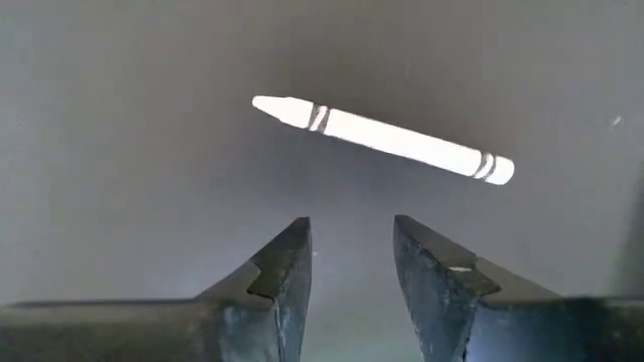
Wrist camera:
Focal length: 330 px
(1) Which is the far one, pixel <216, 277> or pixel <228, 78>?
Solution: The more distant is pixel <216, 277>.
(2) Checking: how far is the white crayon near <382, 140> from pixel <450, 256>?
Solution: The distance is about 5.4 centimeters.
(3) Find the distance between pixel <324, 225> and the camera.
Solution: About 12.6 centimeters from the camera.
